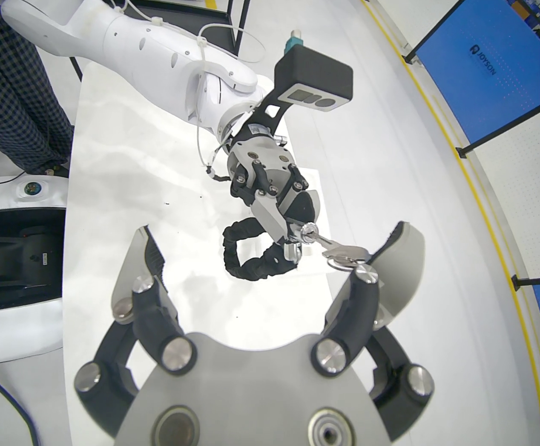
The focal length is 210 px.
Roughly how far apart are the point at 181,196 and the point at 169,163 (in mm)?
97

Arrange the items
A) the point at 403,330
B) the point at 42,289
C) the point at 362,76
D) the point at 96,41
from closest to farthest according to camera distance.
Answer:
the point at 96,41 < the point at 42,289 < the point at 403,330 < the point at 362,76

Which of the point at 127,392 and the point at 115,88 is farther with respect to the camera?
the point at 115,88

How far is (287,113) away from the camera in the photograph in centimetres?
157.9

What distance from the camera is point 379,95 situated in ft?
6.91

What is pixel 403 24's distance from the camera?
2309 mm

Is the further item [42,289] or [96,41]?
[42,289]

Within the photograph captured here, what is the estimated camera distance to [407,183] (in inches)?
71.68

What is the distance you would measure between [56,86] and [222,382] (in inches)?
70.02

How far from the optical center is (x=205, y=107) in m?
0.28

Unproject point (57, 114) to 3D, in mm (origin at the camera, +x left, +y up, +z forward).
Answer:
(826, 420, 685)

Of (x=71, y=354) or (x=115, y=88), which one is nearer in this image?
(x=71, y=354)

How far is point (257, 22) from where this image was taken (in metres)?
1.76

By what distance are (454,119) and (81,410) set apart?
3.63 metres

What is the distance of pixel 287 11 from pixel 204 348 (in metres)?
3.03

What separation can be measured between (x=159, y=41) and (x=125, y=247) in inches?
15.41

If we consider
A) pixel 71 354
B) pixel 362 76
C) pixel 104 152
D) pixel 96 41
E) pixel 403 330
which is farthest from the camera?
pixel 362 76

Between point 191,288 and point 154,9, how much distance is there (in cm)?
130.5

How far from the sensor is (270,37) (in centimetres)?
174.3

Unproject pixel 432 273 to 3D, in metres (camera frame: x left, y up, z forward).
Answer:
(-1.263, -0.394, 1.588)

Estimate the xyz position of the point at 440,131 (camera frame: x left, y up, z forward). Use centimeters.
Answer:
(-205.5, 109.2, 236.1)

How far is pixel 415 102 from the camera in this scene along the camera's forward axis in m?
2.36

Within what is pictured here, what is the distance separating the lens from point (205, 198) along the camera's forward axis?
523mm
